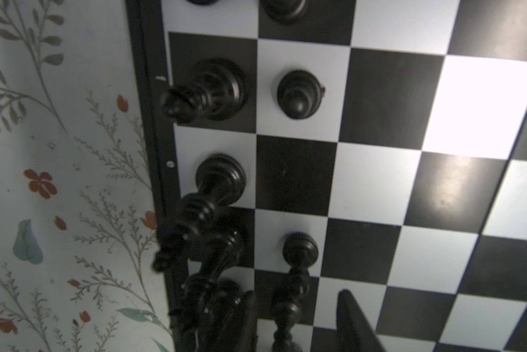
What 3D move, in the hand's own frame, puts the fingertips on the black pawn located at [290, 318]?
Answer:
0.2cm to the left / 3.1cm down / 1.6cm forward
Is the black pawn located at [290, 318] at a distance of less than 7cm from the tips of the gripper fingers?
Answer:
yep
